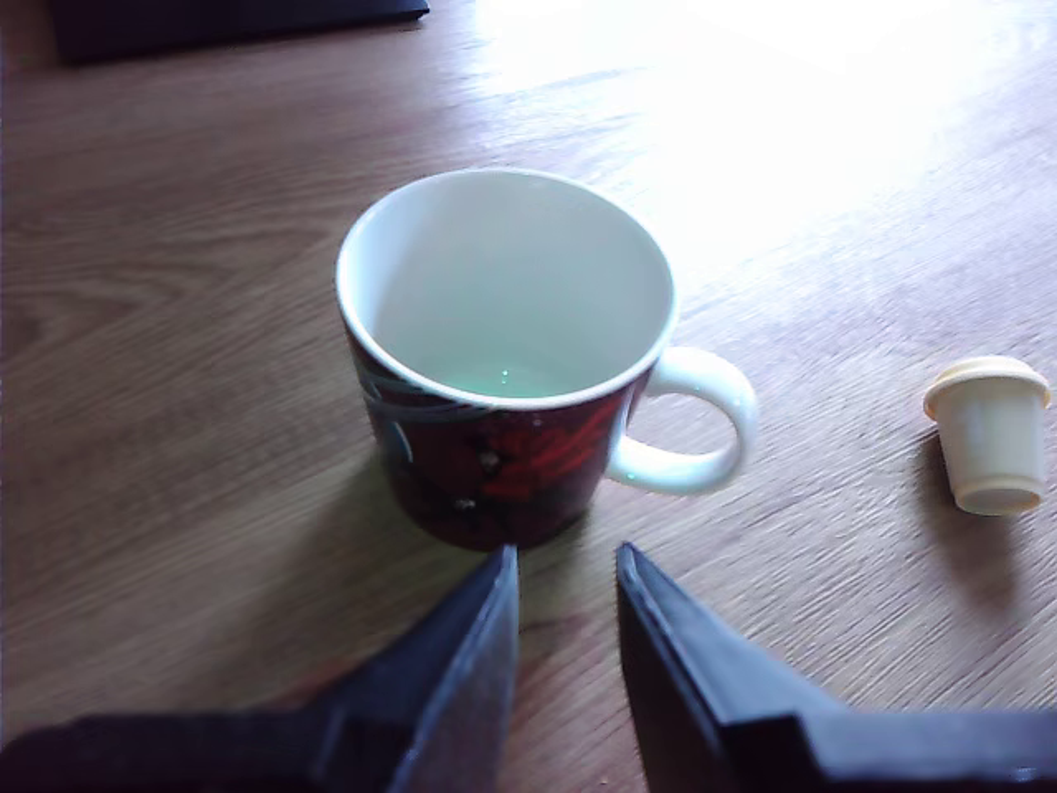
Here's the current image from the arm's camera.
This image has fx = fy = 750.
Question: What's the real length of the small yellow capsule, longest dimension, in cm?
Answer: about 5.1 centimeters

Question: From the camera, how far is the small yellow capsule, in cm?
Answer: about 23.4 centimeters

